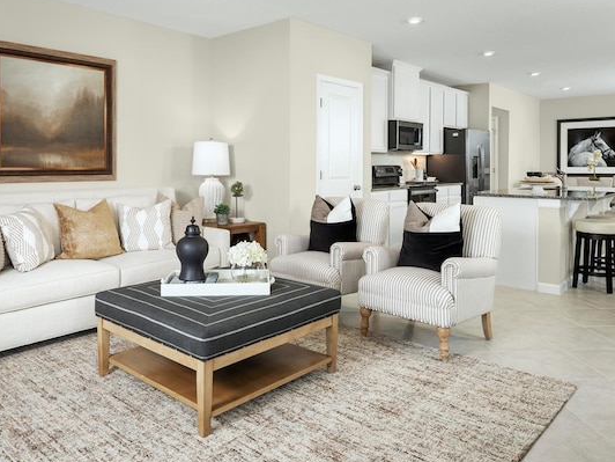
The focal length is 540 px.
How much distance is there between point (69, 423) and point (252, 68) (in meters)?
3.72

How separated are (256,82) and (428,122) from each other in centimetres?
331

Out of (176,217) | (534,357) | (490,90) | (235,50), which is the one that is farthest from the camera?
(490,90)

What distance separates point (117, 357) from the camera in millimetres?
2824

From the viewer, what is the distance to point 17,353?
3283 mm

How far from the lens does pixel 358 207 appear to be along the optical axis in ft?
14.1

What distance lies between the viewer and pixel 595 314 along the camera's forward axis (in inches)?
169

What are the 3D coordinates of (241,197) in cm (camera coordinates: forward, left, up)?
(540, 67, 34)

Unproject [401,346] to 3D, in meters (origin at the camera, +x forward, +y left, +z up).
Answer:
(3.45, -0.60, -0.73)

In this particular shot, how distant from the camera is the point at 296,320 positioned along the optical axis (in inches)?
105

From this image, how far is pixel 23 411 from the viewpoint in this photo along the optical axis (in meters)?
2.50

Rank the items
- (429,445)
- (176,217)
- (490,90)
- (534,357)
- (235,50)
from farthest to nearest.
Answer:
(490,90), (235,50), (176,217), (534,357), (429,445)

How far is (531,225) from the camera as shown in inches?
201

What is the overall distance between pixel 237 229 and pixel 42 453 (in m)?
2.90

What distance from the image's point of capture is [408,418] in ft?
8.10

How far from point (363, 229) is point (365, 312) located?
83cm

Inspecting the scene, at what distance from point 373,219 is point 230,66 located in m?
2.33

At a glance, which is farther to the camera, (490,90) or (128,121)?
(490,90)

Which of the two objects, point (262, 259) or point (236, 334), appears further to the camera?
point (262, 259)

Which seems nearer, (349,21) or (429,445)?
(429,445)

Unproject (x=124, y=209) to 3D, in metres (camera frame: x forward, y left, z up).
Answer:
(4.29, 1.47, 0.18)

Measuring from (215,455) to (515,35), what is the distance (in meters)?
5.18

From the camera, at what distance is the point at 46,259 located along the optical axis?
11.8 ft
